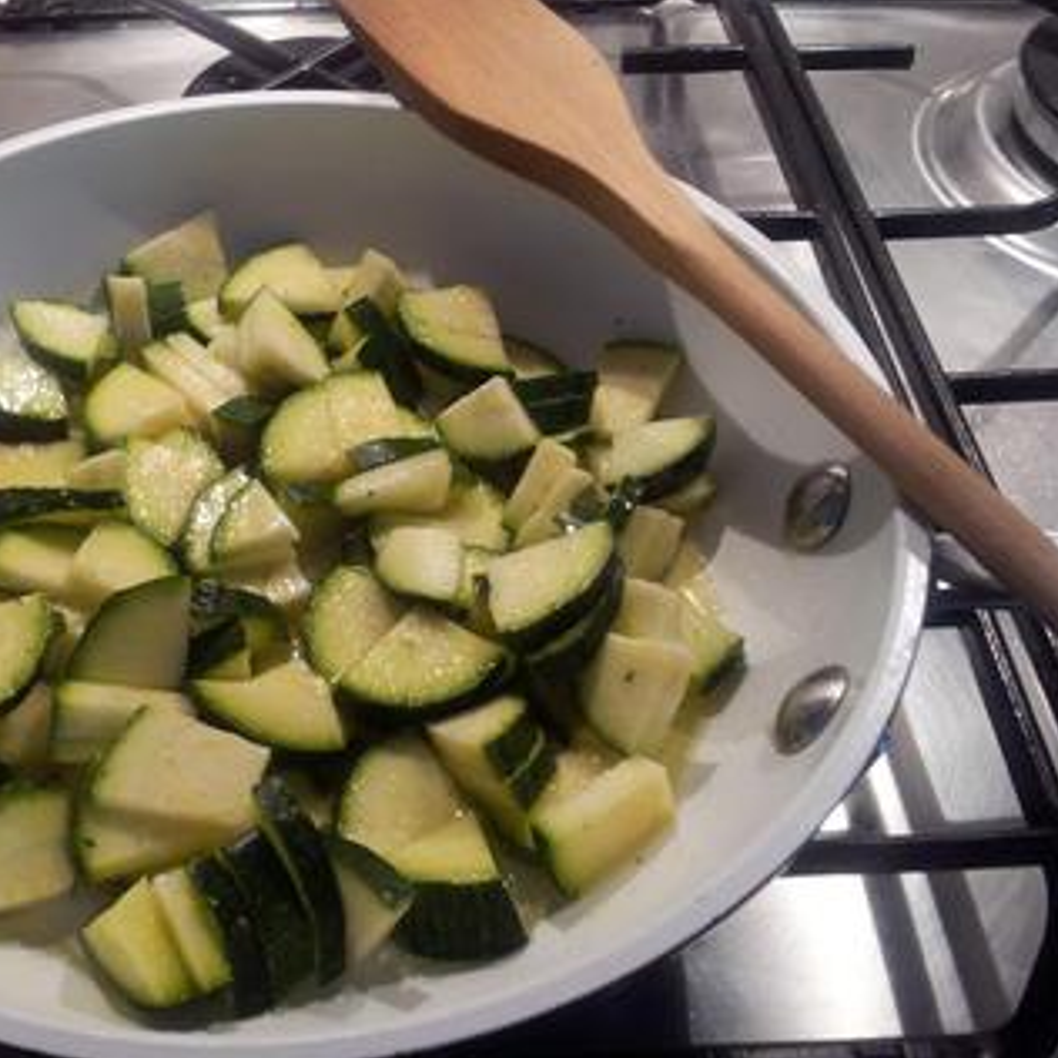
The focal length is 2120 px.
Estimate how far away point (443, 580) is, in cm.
44.4
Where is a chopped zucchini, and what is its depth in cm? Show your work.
Location: (306, 872)
Edge pixels: (269, 778), (339, 972)
Apparent size = √((339 − 269)² + (972 − 778)²) = 206 px
Actual size ≈ 3.9 cm
Distance from the camera = focal length × actual size / apparent size = 2120 × 3.9 / 206 = 40.1 cm
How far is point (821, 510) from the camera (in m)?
0.450
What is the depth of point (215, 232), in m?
0.535
